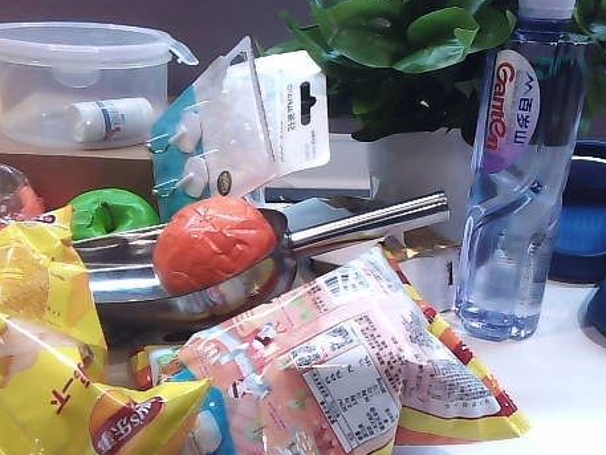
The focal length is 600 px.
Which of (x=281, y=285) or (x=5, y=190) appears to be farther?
(x=5, y=190)

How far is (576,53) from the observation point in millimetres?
343

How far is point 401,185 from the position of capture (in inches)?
19.08

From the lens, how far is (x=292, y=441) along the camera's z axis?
0.855ft

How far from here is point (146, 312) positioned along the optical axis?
1.130ft

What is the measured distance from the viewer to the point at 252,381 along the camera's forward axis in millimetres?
270

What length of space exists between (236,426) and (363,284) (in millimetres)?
92

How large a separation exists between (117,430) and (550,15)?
1.017 ft

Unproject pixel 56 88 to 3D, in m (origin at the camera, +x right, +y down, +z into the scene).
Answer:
(-0.196, -0.110, 0.504)

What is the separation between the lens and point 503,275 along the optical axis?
406 mm

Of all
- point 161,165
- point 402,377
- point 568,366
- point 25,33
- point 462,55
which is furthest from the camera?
point 25,33

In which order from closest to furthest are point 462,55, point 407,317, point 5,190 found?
point 407,317 < point 462,55 < point 5,190

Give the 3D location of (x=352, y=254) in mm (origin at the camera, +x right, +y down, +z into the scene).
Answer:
(33, 18, 403)

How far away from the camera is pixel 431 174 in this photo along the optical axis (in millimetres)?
459

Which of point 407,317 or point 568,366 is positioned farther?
point 568,366

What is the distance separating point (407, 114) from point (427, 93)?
0.02 metres

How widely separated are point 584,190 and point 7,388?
57.9 centimetres

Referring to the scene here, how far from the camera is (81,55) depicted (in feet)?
1.59

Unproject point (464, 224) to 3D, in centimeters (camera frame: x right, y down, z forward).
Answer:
(12.3, -0.2, 45.2)

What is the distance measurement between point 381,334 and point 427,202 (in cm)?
11.2

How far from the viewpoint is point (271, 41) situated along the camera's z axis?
711 millimetres

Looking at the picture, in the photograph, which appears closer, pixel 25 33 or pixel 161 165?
pixel 161 165

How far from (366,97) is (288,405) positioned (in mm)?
220
